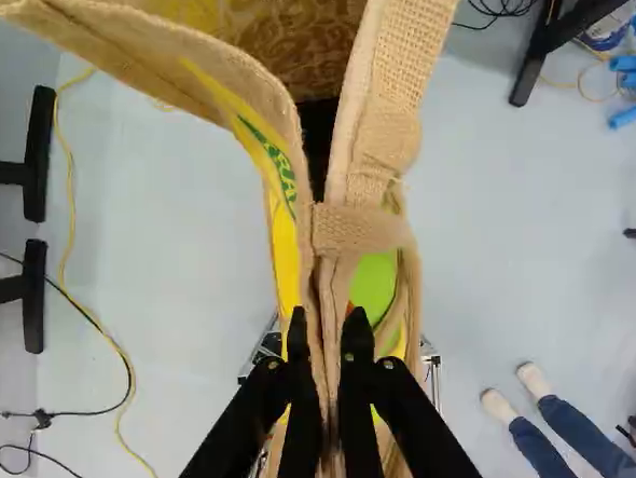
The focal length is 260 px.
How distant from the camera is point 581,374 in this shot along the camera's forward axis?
3.943ft

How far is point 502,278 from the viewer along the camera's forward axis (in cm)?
118.0

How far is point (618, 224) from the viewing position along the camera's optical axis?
3.686 ft

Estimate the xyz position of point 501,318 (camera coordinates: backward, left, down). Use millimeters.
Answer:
(-1201, -905, 392)

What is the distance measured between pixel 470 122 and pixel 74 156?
68.75 inches

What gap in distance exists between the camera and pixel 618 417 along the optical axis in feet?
3.992

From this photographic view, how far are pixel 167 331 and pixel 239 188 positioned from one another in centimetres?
79.1

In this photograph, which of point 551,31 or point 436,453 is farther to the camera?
point 551,31

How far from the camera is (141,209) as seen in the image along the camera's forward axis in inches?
47.30

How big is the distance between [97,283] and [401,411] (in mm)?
1583

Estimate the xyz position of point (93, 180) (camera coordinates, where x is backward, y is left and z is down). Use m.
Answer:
(-1.191, 1.002, -0.259)

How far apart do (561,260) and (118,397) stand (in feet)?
7.618

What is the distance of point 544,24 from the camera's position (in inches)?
40.21

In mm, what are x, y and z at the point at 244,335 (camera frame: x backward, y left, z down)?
(-1263, 363, 475)

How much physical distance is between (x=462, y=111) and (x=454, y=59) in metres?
0.212

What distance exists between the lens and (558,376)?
3.964 feet

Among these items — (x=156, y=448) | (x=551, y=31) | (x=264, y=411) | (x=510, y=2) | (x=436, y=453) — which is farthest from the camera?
(x=156, y=448)

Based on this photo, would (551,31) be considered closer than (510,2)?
Yes

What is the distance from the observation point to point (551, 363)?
1.204 metres

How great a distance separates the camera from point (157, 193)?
119.2 cm

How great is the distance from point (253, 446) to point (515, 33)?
5.266 ft

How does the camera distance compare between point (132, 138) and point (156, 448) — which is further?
point (156, 448)

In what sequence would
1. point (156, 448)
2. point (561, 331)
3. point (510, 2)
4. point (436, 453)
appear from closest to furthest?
point (436, 453) < point (510, 2) < point (561, 331) < point (156, 448)
